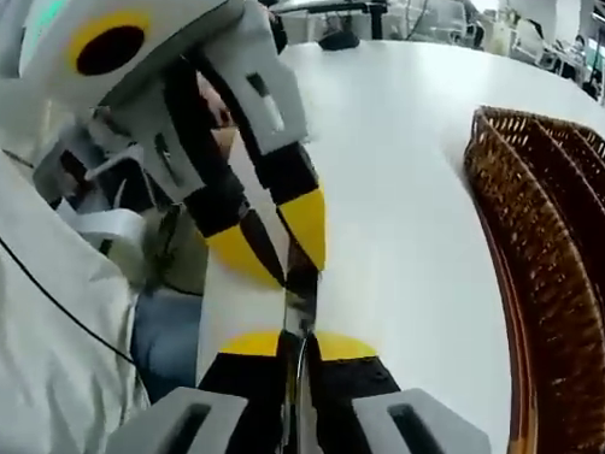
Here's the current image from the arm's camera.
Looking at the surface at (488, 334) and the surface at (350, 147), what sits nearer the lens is the surface at (488, 334).
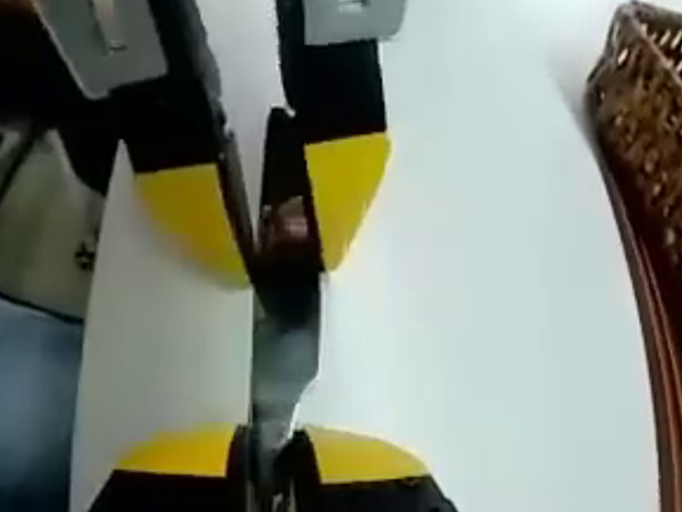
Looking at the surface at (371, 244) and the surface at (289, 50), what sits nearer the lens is the surface at (289, 50).
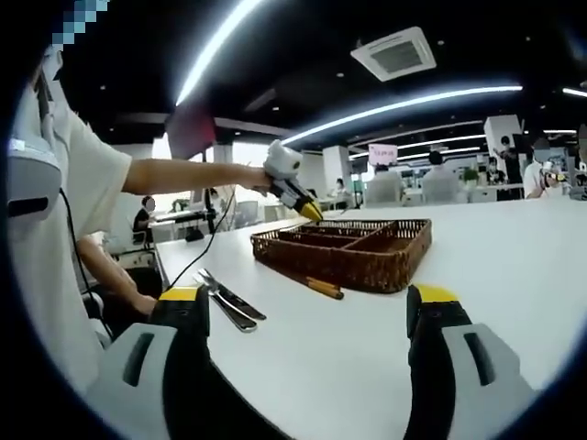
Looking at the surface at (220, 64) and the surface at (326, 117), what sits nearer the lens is the surface at (220, 64).
